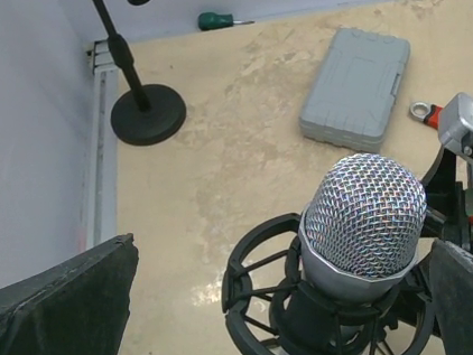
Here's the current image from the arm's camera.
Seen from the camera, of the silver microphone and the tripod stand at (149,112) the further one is the tripod stand.
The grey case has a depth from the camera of sixty-six centimetres.
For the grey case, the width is eleven centimetres.
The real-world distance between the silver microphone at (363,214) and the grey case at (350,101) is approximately fifty centimetres.
